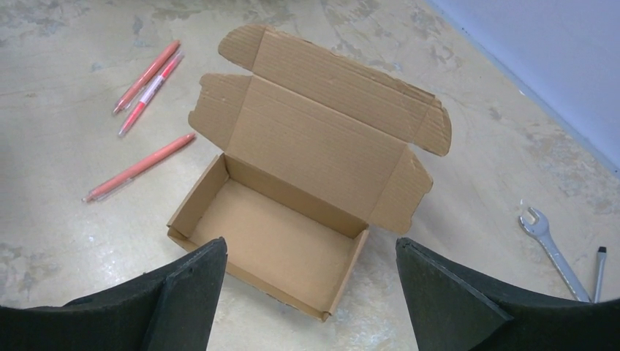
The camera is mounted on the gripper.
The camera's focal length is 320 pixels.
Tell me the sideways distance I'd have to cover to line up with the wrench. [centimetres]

right by 27.4

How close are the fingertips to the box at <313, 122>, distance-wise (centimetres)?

19.8

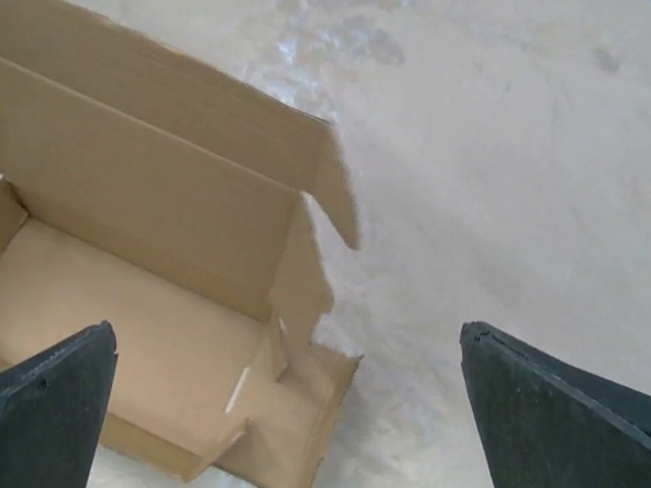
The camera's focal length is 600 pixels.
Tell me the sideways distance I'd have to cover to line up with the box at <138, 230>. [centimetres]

left by 8.5

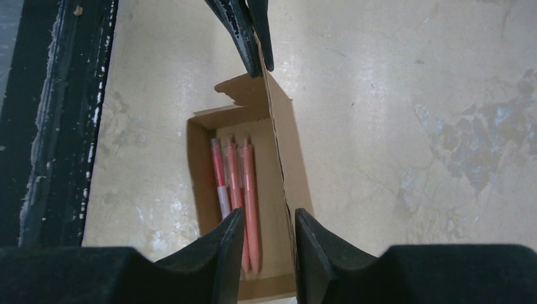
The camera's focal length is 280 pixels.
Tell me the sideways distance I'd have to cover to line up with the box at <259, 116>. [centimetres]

left by 1.0

